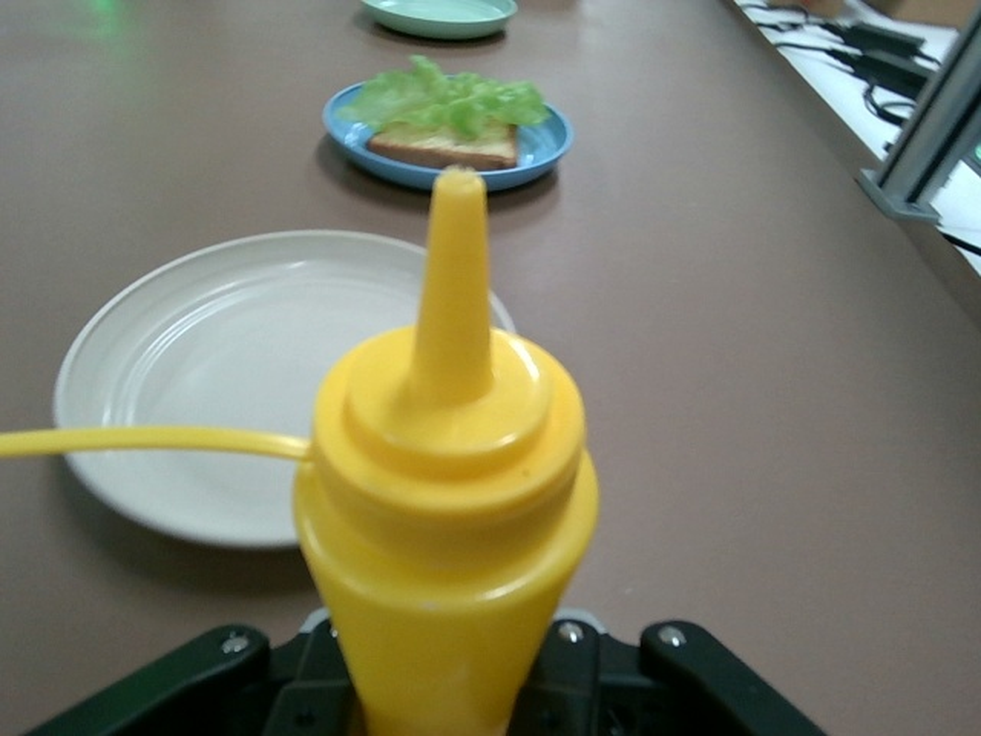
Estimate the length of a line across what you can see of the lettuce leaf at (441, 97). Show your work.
Physical size ≈ 14.9 cm
Edges: (361, 90), (544, 106)
Size in pixels = sqrt((544 - 361)^2 + (106 - 90)^2) = 184 px
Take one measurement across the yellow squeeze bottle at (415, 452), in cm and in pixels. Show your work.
Physical size ≈ 3.6 cm
Edges: (311, 452), (586, 452)
Size in pixels = 586 - 311 = 275 px
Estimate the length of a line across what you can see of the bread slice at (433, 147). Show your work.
Physical size ≈ 11.3 cm
Edges: (368, 147), (517, 147)
Size in pixels = 517 - 368 = 149 px
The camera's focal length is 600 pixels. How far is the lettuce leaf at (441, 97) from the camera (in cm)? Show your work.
Depth = focal length * physical size / size in pixels = 600 * 14.9 / 184 = 48.6 cm
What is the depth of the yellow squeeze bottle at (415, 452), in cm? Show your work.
Depth = focal length * physical size / size in pixels = 600 * 3.6 / 275 = 7.9 cm
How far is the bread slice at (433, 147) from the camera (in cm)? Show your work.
Depth = focal length * physical size / size in pixels = 600 * 11.3 / 149 = 45.5 cm
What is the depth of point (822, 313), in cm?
38.1
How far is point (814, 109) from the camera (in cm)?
67.6
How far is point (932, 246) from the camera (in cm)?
46.4
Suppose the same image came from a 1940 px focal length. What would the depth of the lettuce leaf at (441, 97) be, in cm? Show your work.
Depth = focal length * physical size / size in pixels = 1940 * 14.9 / 184 = 157.1 cm
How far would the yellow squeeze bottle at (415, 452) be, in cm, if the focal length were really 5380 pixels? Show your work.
Depth = focal length * physical size / size in pixels = 5380 * 3.6 / 275 = 70.4 cm
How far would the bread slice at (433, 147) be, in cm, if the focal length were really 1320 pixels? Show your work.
Depth = focal length * physical size / size in pixels = 1320 * 11.3 / 149 = 100.1 cm
